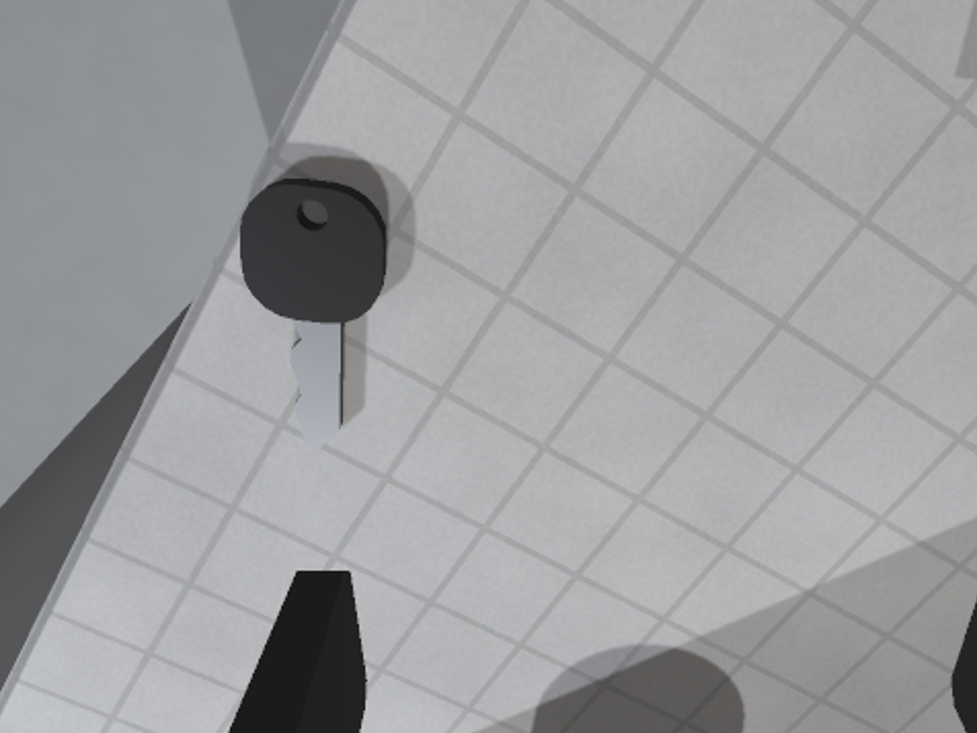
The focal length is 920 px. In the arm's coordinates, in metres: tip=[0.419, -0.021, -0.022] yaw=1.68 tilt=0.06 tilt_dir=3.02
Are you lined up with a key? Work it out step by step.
Key: pixel (315, 282)
Where the gripper would land: (617, 364)
Gap right in the image ~ -0.041 m
Gap up in the image ~ 0.014 m
Image right, in the arm's axes = (cos(yaw), sin(yaw)) = (cos(1.68), sin(1.68)) = (-0.109, 0.994)
Image up, in the arm's axes = (-sin(yaw), cos(yaw)) = (-0.994, -0.109)
Move = gap right * image right + gap up * image up = -0.041 * (-0.109, 0.994) + 0.014 * (-0.994, -0.109) = (-0.009, -0.042) m
New position = tip + move = (0.419, -0.021) + (-0.009, -0.042) = (0.410, -0.063) m
Distance to move = sqrt((-0.009)**2 + (-0.042)**2) = 0.043 m
Lined up (within 0.02 m)? 0.043 >= 0.02, so no
